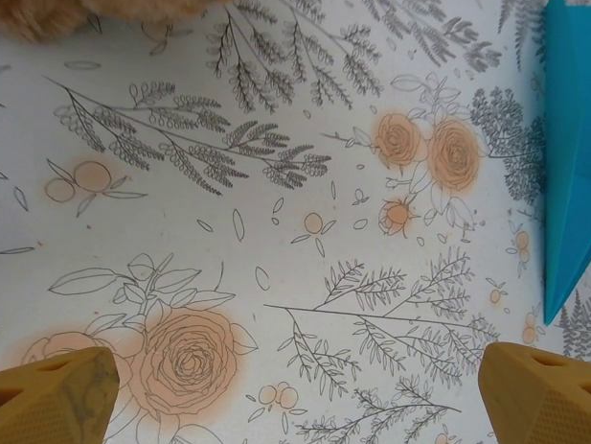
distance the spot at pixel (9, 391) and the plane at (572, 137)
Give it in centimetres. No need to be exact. Somewhere around 28cm.
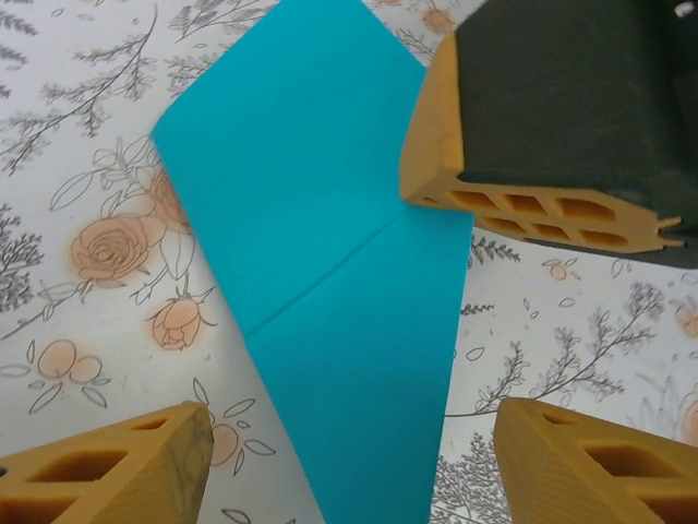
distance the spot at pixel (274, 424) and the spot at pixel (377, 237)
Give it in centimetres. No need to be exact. Somewhere around 7cm.
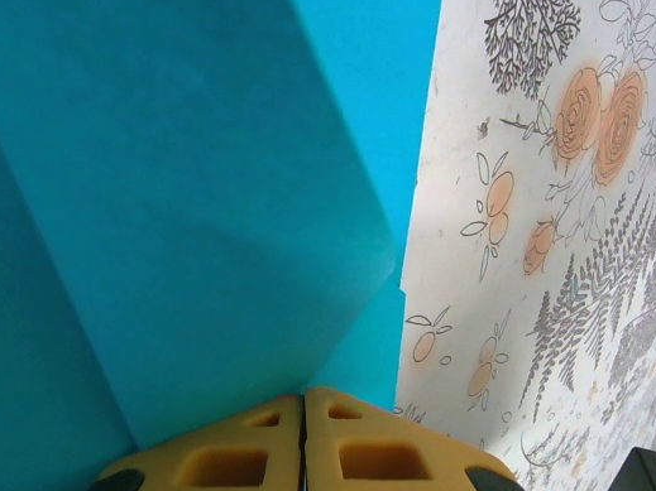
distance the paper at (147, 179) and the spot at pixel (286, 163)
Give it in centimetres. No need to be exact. Somewhere around 2cm.
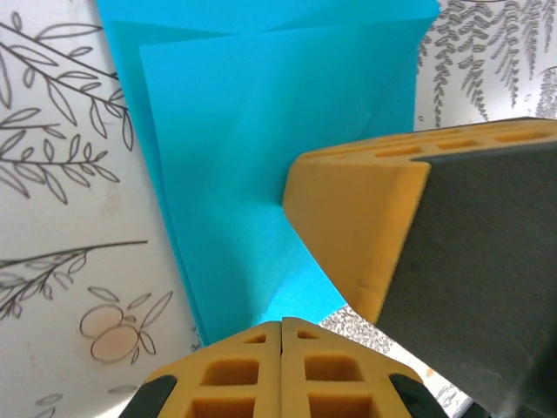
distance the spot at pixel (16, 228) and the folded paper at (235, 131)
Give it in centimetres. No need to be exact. Somewhere around 5cm.
